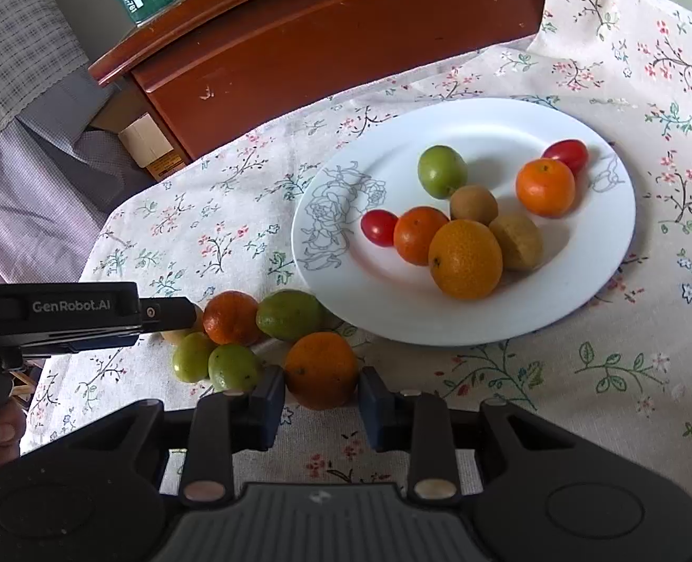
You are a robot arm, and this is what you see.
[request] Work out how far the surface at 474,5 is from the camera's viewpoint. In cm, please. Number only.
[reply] 27.9
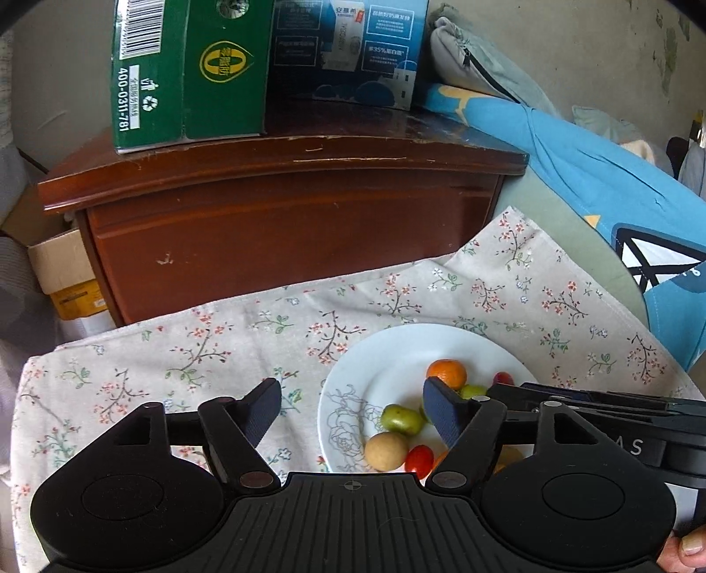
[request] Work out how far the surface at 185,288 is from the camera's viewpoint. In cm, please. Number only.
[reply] 27.6
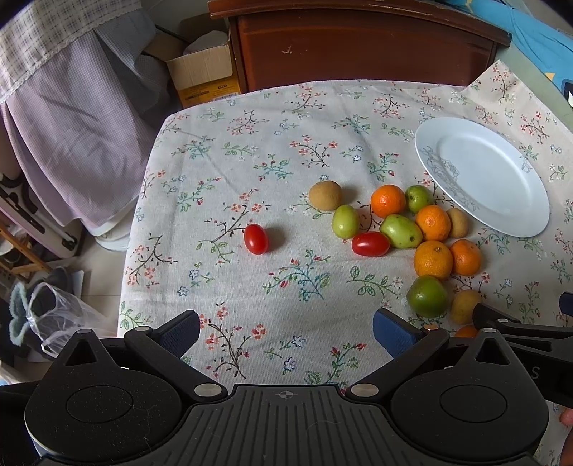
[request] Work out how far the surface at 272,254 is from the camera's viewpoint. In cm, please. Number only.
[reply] 22.2
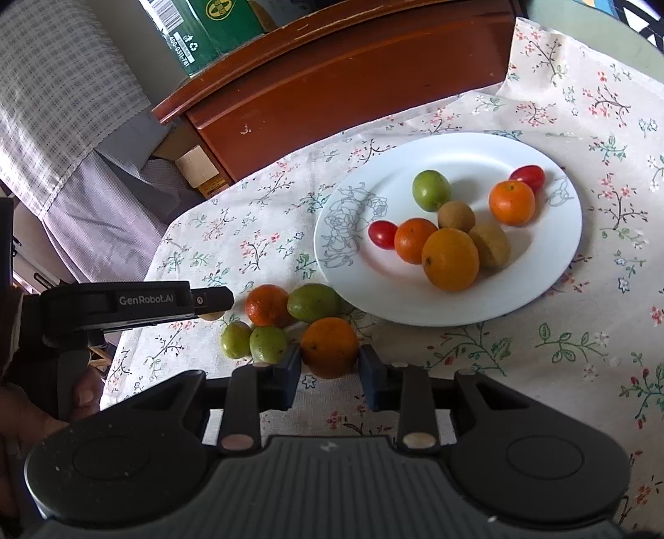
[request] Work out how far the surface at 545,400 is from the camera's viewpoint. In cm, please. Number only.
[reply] 11.4
